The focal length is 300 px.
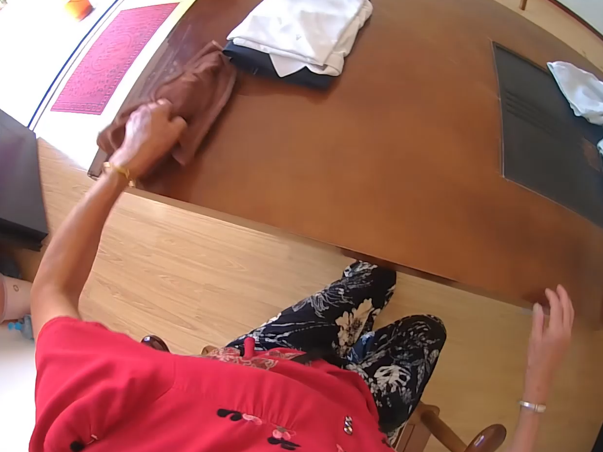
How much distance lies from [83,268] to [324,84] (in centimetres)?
42.9

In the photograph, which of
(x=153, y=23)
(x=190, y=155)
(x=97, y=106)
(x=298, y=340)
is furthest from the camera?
(x=153, y=23)

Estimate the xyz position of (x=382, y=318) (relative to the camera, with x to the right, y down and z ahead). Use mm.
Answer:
(283, 321, 996)

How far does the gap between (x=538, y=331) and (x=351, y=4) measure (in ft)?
2.09

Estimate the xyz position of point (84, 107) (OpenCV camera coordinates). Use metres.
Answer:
(-1.254, -0.714, 1.334)

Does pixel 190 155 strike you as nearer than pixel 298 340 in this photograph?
Yes

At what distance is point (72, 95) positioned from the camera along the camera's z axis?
1.35 meters

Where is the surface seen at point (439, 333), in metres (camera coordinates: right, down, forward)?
(0.299, 0.228, 0.576)

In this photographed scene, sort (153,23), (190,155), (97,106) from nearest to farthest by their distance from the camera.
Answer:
(190,155)
(97,106)
(153,23)

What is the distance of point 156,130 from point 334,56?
0.967 feet

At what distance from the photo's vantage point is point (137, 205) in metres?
1.20

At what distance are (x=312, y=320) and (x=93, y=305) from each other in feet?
3.36

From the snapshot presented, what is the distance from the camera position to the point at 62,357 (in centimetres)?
16.6

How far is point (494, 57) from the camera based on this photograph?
18.92 inches

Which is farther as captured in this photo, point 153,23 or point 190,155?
point 153,23

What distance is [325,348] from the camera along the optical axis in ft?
1.66

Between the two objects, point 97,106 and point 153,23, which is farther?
point 153,23

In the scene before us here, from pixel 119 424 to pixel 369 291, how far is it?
1.663ft

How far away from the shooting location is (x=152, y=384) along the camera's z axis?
186 mm

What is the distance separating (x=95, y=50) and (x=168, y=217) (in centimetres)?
152.8

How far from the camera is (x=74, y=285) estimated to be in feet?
0.87

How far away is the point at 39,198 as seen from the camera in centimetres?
134.8

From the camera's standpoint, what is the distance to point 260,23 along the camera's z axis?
0.42 meters
